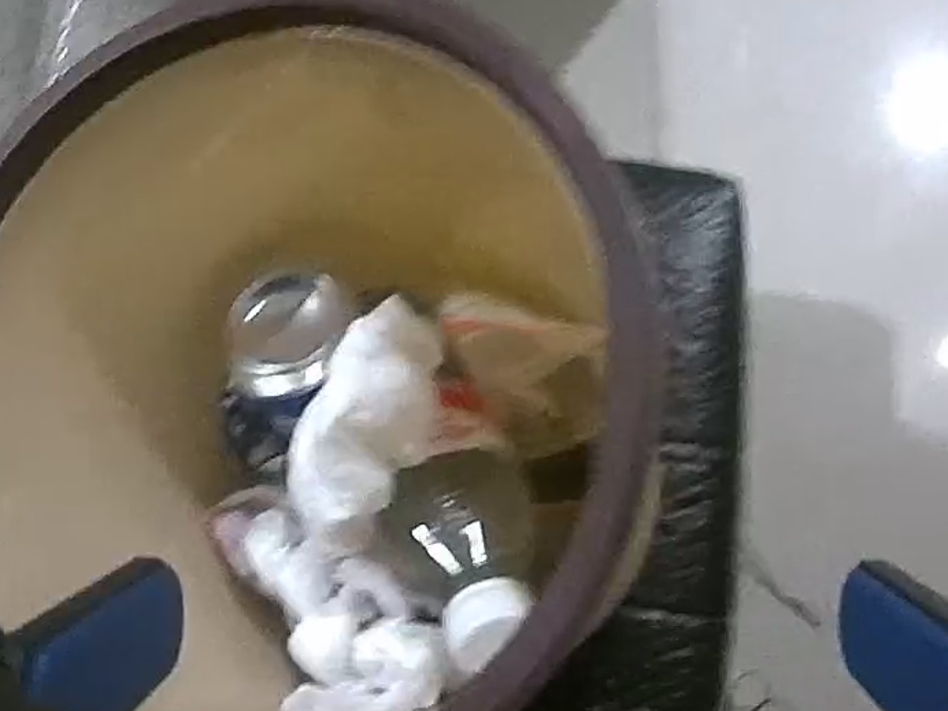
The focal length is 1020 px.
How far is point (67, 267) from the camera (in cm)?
35.4
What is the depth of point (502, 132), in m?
0.303
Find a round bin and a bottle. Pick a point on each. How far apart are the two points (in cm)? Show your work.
Round bin: at (356, 130), depth ≈ 35.7 cm
Bottle: at (455, 532), depth ≈ 36.3 cm
Difference across the image ≈ 14.8 cm
Depth difference = 36.3 − 35.7 = 0.6 cm
Straight-line distance = √(difference across the image² + depth difference²) = √(14.8² + 0.6²) = 14.8 cm
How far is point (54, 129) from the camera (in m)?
0.317
